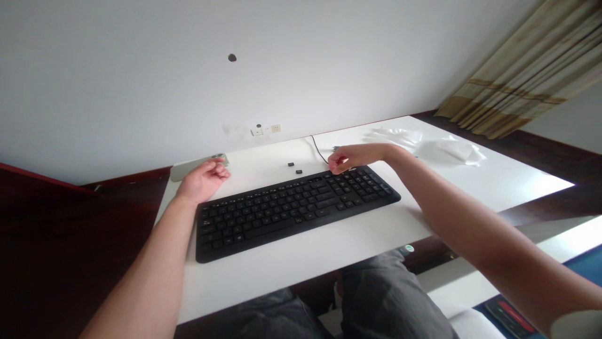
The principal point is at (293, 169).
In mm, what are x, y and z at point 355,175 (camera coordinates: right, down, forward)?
(152, 20, 355)

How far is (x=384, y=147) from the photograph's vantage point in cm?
27.1

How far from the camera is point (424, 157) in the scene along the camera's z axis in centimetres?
42.6

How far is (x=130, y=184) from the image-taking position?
157.2 centimetres

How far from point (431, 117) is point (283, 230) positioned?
8.120 ft

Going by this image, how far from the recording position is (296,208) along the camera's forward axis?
30.2cm

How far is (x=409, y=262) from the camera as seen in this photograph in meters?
0.71

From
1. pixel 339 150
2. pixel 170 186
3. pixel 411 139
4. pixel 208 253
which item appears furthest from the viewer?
pixel 411 139

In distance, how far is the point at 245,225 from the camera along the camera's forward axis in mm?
284

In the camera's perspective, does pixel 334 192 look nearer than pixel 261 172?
Yes

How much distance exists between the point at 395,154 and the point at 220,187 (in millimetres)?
401

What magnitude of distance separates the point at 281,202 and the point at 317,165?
0.569ft

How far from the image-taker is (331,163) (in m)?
0.37

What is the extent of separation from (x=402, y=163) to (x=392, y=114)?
1713 mm

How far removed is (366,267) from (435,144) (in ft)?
1.61

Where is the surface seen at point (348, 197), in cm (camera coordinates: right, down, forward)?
(11.9, 8.3, 31.2)

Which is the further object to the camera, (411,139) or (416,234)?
(411,139)

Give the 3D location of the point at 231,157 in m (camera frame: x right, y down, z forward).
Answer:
(-0.200, -0.049, 0.470)

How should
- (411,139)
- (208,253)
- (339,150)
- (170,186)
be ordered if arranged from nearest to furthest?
(208,253), (339,150), (170,186), (411,139)

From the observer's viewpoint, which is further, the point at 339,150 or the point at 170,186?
the point at 170,186

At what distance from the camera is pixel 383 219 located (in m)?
0.29

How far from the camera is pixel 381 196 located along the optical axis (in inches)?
12.26

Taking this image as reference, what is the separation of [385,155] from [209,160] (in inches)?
14.70
